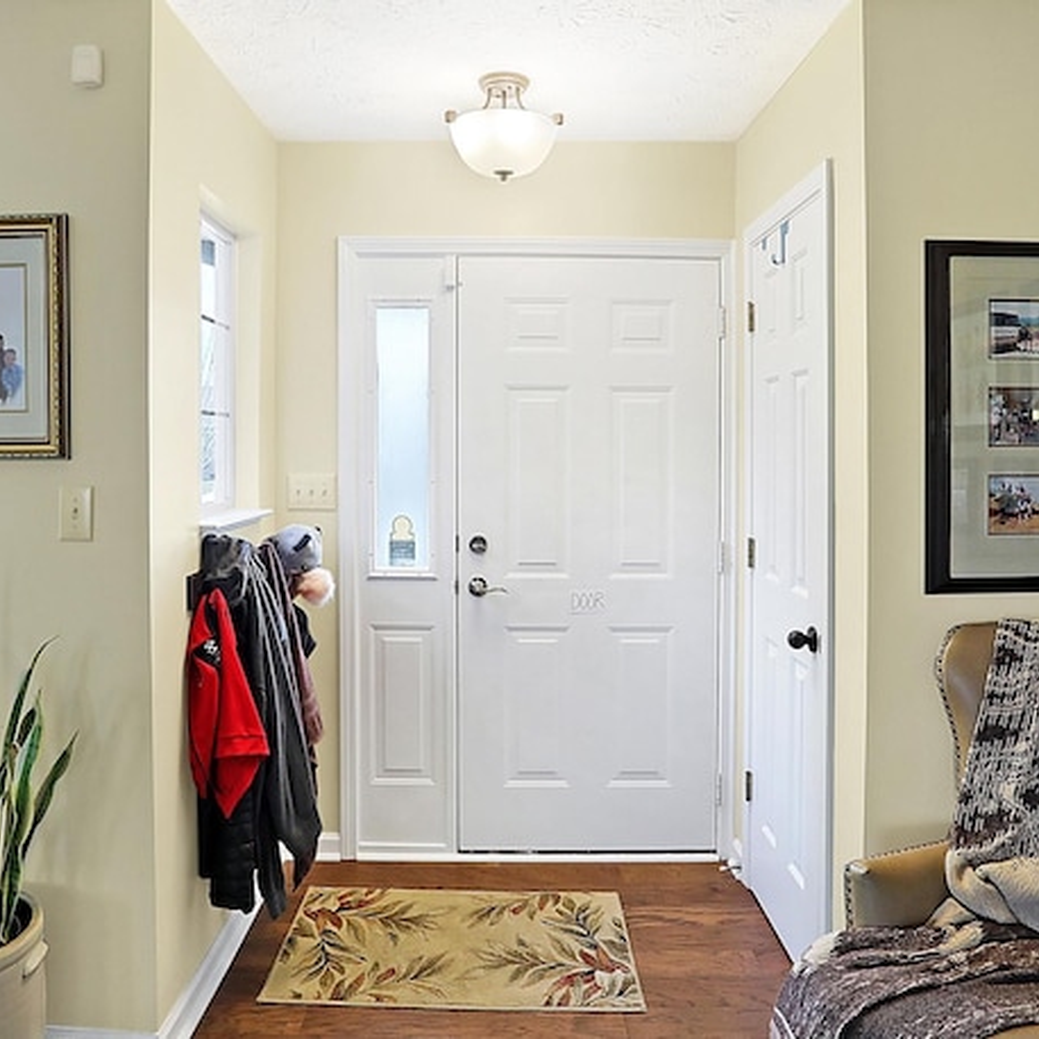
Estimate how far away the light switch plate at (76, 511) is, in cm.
228.9
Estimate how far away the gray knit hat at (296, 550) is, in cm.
295.2
